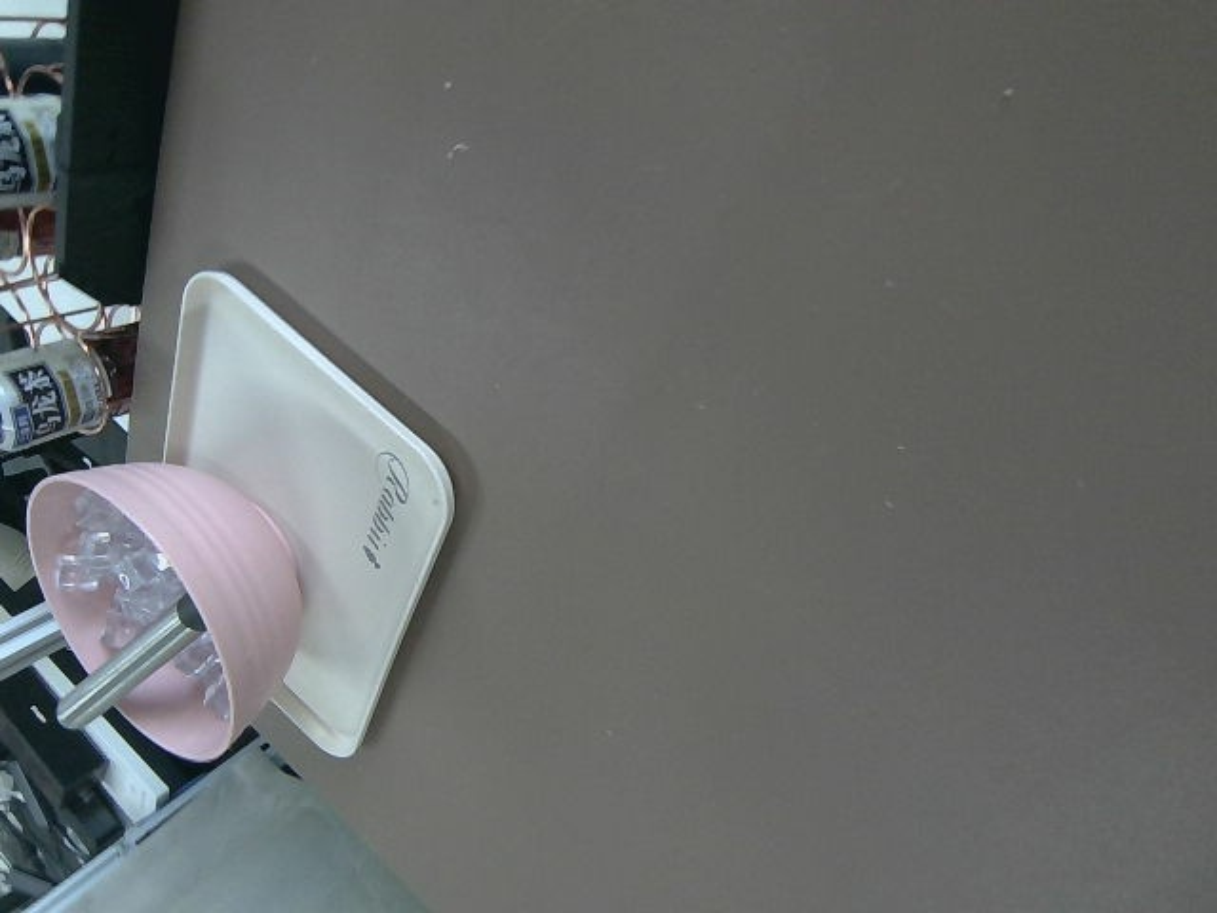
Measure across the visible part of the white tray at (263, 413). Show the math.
Physical span: about 25.6 cm
Opposite edges: (218, 272), (393, 660)
Span in pixels = sqrt((393 - 218)^2 + (660 - 272)^2) = 426 px
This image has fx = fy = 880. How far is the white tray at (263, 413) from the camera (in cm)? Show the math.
Depth = focal length * physical span / span in pixels = 880 * 25.6 / 426 = 52.9 cm
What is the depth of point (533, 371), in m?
0.423
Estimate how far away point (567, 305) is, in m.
0.398
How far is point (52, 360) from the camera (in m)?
0.602
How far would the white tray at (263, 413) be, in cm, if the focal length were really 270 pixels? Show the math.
Depth = focal length * physical span / span in pixels = 270 * 25.6 / 426 = 16.2 cm
